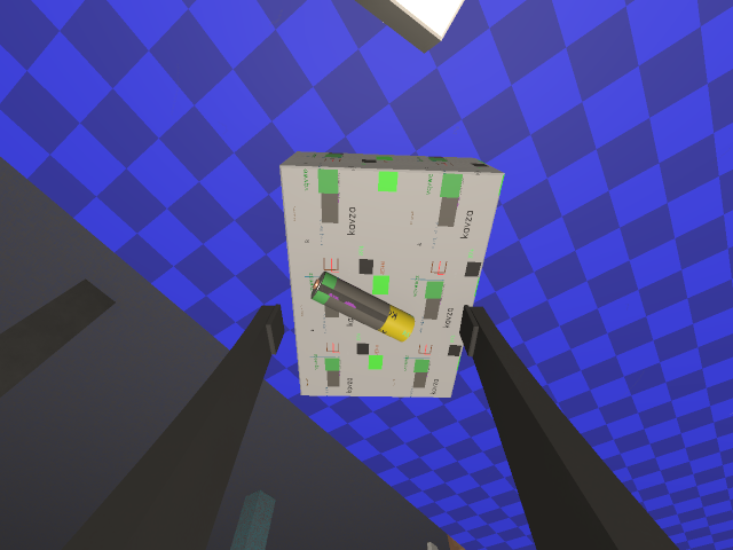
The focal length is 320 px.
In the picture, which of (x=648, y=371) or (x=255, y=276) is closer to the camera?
(x=255, y=276)

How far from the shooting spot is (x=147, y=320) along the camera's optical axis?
134.7 centimetres

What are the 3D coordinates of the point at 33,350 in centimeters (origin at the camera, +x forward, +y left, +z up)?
(99.6, 105.2, -23.7)

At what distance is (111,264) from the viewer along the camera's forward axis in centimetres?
121.6

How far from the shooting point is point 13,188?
1.072m

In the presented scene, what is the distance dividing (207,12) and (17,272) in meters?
1.694

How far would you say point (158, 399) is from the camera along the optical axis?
1584 millimetres

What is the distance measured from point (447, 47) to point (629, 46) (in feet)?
0.270

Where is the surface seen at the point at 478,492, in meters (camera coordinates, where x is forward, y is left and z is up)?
(0.322, -0.114, -0.222)

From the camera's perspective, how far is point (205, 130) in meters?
0.156

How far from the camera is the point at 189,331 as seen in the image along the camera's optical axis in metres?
1.380

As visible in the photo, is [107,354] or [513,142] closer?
[513,142]

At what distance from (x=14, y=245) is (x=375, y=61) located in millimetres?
1671

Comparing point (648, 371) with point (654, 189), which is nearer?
point (654, 189)

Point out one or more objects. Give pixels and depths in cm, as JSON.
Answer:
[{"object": "box", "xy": [389, 254], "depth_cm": 14.6}, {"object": "battery", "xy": [362, 306], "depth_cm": 14.3}]

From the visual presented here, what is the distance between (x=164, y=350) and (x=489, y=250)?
1625 millimetres

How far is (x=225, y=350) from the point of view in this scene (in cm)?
143.3

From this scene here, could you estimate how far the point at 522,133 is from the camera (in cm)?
15.9
